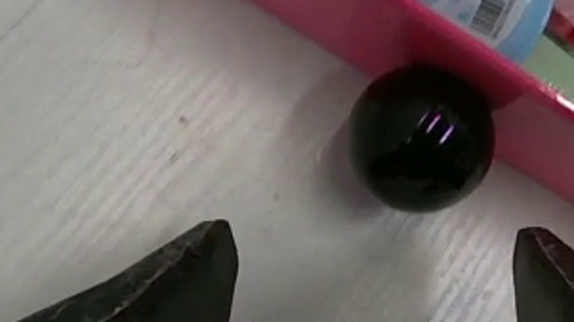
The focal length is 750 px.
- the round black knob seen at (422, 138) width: 29mm
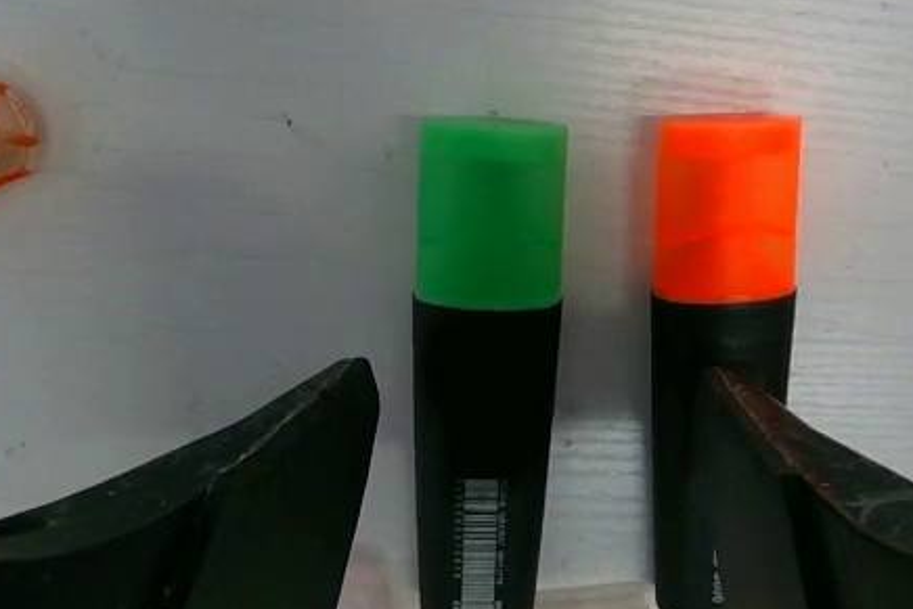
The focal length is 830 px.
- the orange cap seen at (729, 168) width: 26mm
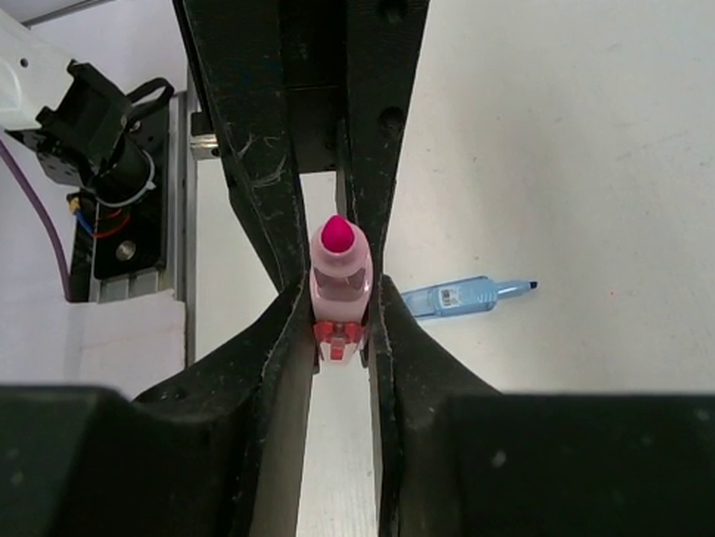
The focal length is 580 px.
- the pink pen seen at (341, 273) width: 13mm
